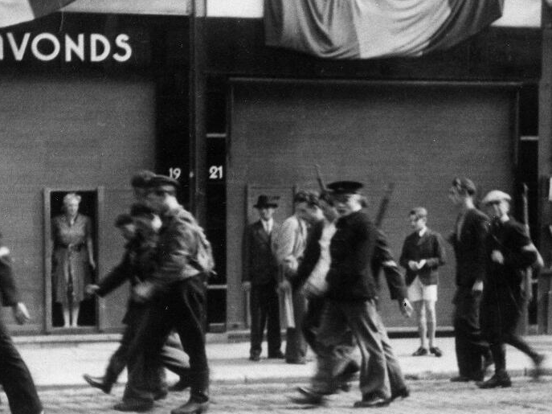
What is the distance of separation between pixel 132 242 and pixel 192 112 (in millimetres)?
6058

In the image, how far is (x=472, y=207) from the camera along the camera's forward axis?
1450 cm

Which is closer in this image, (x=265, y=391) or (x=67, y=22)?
(x=265, y=391)

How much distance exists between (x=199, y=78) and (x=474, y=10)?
11.4ft

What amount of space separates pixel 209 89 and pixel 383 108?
7.32 ft

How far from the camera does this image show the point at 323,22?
61.9 feet

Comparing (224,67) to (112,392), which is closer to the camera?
(112,392)

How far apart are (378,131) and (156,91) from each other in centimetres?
279

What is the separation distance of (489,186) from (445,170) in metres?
0.60

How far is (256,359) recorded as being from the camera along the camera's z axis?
1671 cm

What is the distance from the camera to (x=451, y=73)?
19.6 m

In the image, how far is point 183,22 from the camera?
18.7 meters

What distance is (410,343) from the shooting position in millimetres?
18737

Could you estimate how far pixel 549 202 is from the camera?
65.0ft

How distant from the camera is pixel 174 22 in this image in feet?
61.3

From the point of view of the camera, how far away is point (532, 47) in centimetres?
1975

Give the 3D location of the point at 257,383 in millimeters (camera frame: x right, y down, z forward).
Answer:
(-171, 1645, 15027)

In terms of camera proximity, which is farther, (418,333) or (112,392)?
(418,333)

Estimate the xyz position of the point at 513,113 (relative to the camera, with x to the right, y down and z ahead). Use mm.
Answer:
(2948, -1159, 19915)

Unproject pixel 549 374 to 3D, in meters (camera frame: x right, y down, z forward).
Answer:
(2.66, 1.63, 15.65)

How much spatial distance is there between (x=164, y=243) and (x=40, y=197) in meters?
6.21
